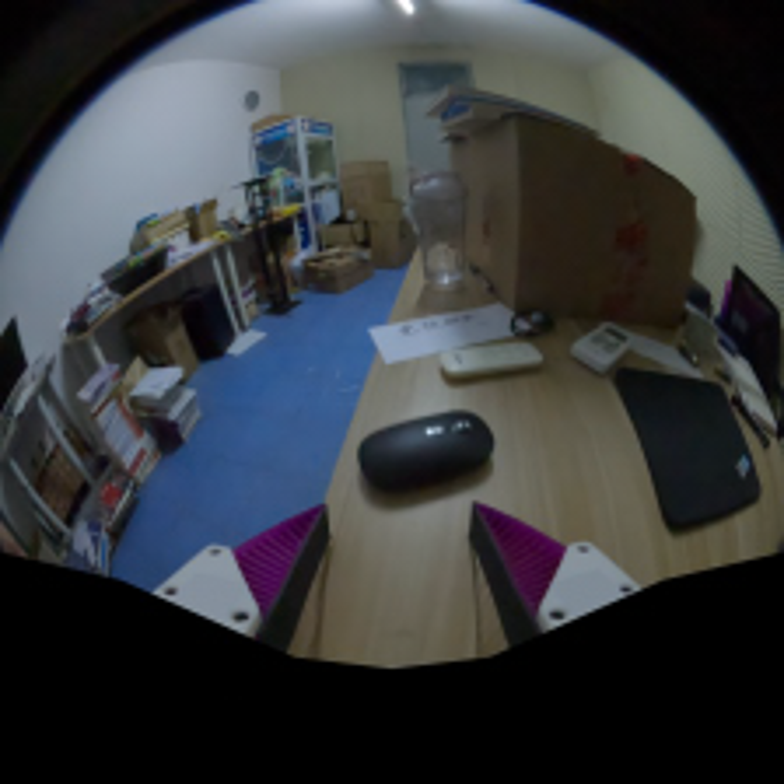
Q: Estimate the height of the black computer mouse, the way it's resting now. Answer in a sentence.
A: It stands 3.0 cm high.
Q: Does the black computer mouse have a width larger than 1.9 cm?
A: Yes
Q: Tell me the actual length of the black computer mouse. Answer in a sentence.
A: It comes to about 9.9 cm.
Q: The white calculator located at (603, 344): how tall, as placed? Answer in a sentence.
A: It stands 2.0 cm high.
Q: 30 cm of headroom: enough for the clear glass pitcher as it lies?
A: Yes
